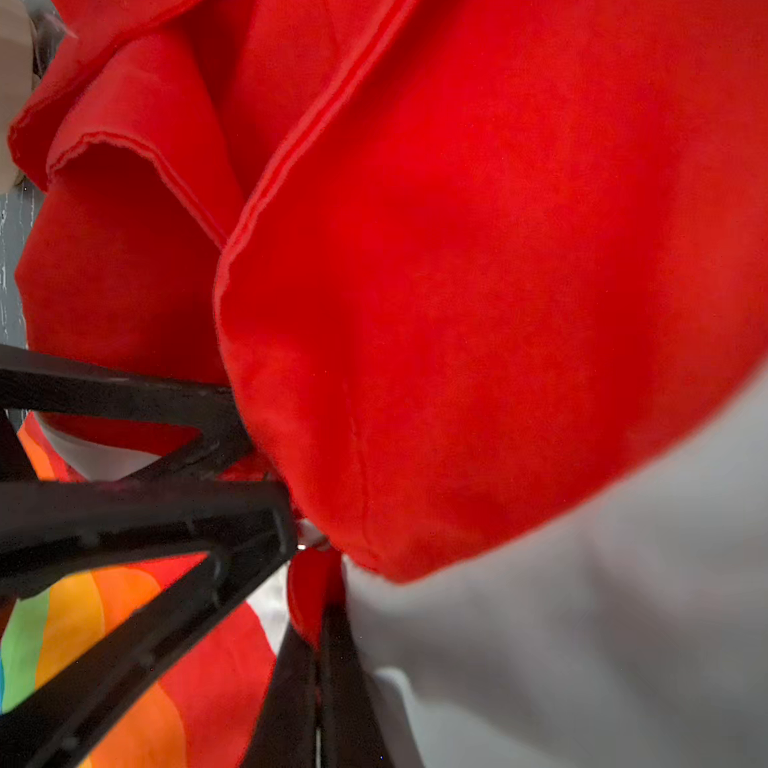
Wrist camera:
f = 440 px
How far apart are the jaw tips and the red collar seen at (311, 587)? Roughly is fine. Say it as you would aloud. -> One centimetre
